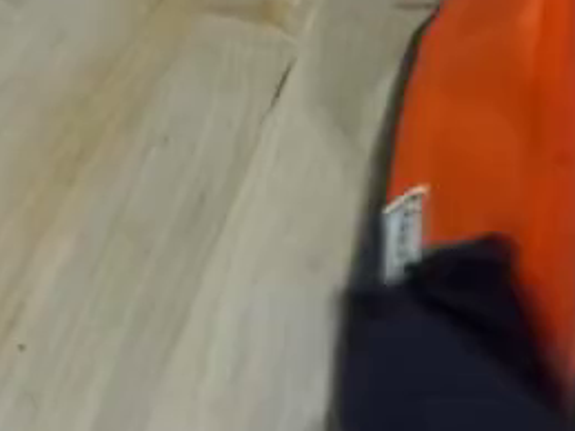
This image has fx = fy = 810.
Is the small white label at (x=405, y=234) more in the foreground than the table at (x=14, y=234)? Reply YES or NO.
YES
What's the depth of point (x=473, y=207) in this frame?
22.0 cm
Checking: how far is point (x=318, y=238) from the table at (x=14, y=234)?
10.5 cm
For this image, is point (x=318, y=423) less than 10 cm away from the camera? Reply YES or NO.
NO
